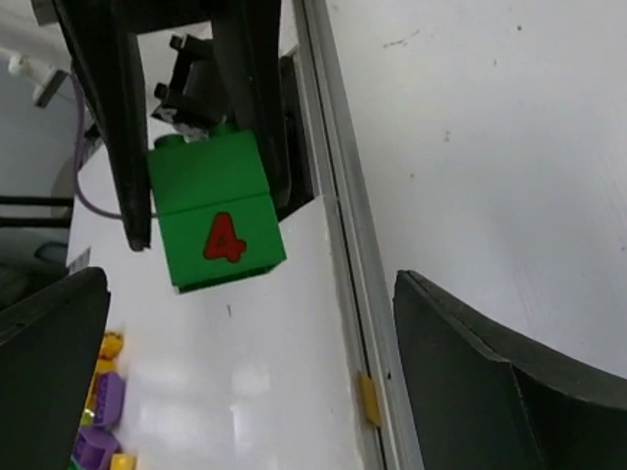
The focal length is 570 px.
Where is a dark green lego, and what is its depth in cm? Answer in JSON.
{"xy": [215, 205], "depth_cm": 15.4}
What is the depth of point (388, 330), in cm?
42.3
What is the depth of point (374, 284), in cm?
44.6
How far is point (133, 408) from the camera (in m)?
0.668
